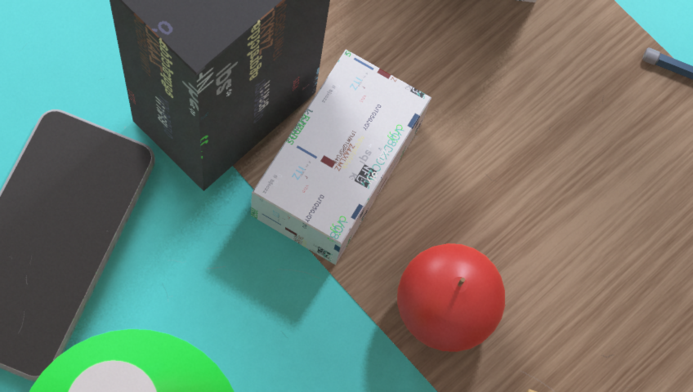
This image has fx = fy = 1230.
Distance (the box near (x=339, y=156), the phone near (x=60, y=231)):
6.8 in
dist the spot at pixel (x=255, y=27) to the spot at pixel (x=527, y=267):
9.8 in
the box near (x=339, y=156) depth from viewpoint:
28.5 in
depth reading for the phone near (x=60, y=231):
28.8 in
